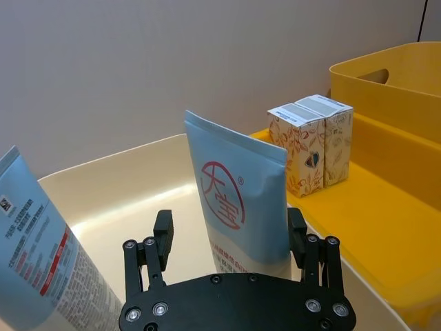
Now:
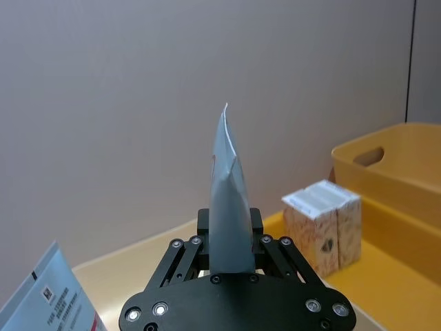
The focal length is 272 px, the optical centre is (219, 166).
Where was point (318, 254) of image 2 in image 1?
[302, 168]
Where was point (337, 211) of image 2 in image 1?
[325, 120]
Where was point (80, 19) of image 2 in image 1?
out of view
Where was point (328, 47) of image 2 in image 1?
out of view
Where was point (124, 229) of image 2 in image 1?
[99, 139]
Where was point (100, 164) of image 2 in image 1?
[67, 61]
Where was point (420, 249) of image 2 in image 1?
[411, 165]
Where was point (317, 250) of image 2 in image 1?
[300, 163]
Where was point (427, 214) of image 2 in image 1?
[424, 126]
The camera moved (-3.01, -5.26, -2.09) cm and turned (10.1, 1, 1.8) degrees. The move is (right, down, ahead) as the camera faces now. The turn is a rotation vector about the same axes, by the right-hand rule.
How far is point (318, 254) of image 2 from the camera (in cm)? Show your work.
In image 1: (302, 168)
Lens distortion: small
Without the rotation = (302, 168) rotated by (-10.1, -1, -1.8) degrees = (299, 214)
Parallax in y = 214 - 254 = -40 px
Pixels from centre = 214 - 166 = 48 px
Depth = (focal length * move down - pixels from centre * move ahead) / parallax = (272 * (-5.26) - 48 * (-2.09)) / (-40) = (-1430.72 - (-100.32)) / (-40) = -1330.4 / (-40) = 33.3 cm
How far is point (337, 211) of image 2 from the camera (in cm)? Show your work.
In image 1: (325, 120)
Lens distortion: small
Without the rotation = (325, 120) rotated by (-10.1, -1, -1.8) degrees = (317, 165)
Parallax in y = 165 - 211 = -46 px
Pixels from centre = 165 - 166 = -1 px
Depth = (focal length * move down - pixels from centre * move ahead) / parallax = (272 * (-5.26) - (-1) * (-2.09)) / (-46) = (-1430.72 - 2.09) / (-46) = -1432.81 / (-46) = 31.1 cm
